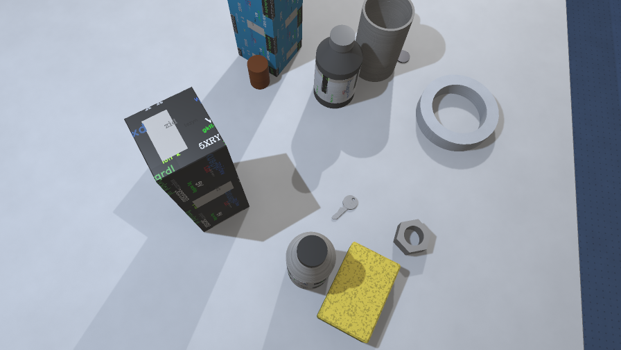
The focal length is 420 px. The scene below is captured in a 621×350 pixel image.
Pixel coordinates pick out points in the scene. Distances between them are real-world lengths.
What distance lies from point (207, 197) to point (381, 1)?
34.0 centimetres

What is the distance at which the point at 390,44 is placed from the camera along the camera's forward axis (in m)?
0.534

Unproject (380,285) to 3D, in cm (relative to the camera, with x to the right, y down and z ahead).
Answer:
(8.1, 12.8, 48.1)

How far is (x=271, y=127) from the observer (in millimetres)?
583

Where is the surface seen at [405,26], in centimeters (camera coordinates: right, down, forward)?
(11.6, -18.2, 51.2)

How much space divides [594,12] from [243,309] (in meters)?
1.700

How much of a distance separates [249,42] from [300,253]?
317 millimetres

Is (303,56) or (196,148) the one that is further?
(303,56)

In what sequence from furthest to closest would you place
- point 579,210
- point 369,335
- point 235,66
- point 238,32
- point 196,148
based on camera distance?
point 579,210
point 235,66
point 238,32
point 369,335
point 196,148

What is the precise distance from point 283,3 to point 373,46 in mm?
127

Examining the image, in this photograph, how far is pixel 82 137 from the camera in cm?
56.9

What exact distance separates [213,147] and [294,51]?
0.306 meters

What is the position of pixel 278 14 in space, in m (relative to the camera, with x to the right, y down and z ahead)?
(-0.038, -0.194, 0.505)

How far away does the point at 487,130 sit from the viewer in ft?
1.852

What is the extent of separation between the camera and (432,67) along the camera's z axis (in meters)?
0.625

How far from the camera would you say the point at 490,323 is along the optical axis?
50.2cm

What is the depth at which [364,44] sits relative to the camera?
0.552 meters

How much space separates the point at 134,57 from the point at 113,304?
0.349 meters

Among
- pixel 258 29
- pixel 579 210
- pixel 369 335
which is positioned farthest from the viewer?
pixel 579 210

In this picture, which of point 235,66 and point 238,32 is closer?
point 238,32

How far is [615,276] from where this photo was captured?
3.924 feet

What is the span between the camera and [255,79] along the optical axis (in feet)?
1.902
